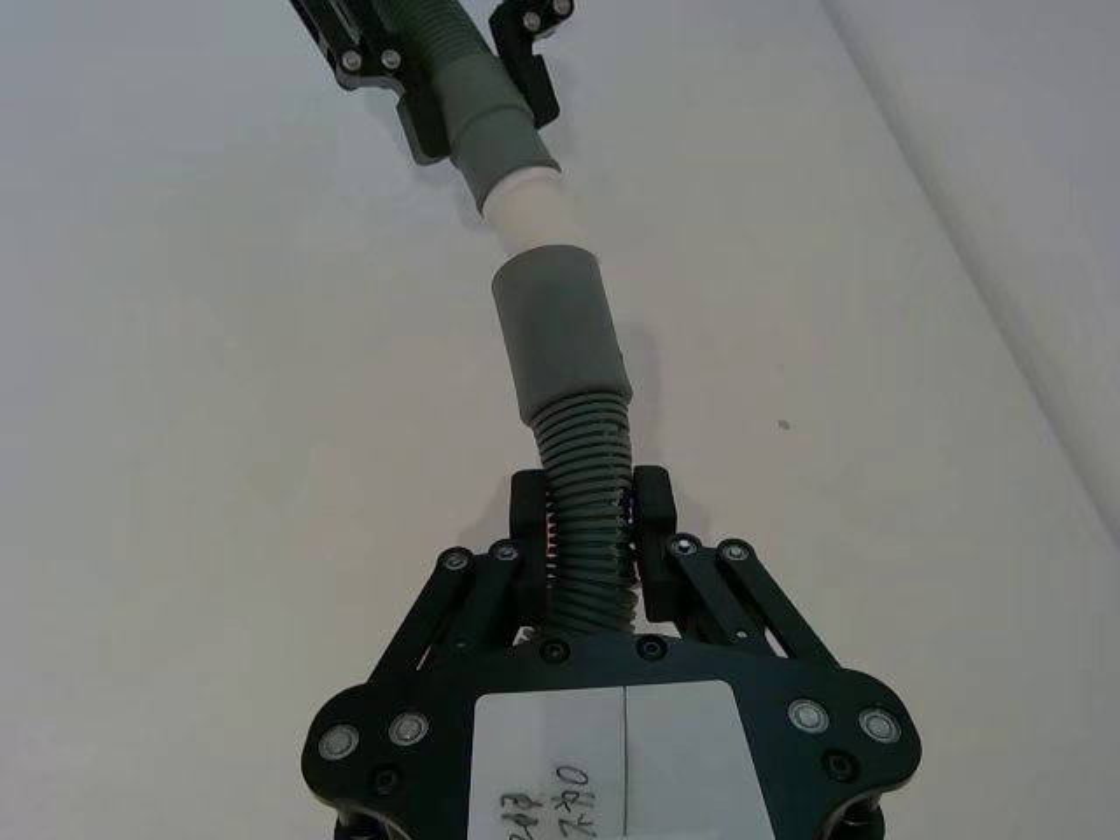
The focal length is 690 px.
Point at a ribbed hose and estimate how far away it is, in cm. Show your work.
Position in the image: (581, 429)
Edge pixels: (549, 514), (626, 511)
Apparent span = √((626 − 549)² + (514 − 511)²) = 77 px
Physical span ≈ 1.8 cm
Depth = focal length × physical span ÷ apparent span = 690 × 1.8 ÷ 77 = 16.1 cm
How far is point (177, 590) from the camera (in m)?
0.223
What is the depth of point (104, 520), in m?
0.226
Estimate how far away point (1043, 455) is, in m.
0.315
